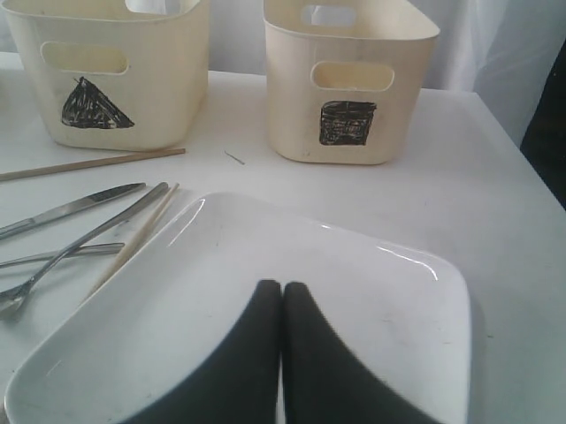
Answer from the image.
Is distance camera to the point at (60,369) smaller than 10 cm? Write 1 for yes and 0 for no.
Answer:
0
Which is the closer of the two, the point at (88,200) or the point at (25,287)?
Answer:
point at (25,287)
If I'm looking through this camera, how far away is the point at (370,358) (centimetres)? No need to be exact.
Answer:
30
What's the depth to the point at (206,386) (centimetres)? No need to be exact.
Answer:
7
Estimate depth: the point at (137,176). Use centimetres. No need to be exact.
Answer:
48
Distance of the point at (459,399) from the lens (centimetres)? No need to be exact.
Answer:
27
Estimate, in the real 3D scene, the distance from the point at (137,176) to the point at (459,399). Use centimetres. No need to be exact.
Answer:
37
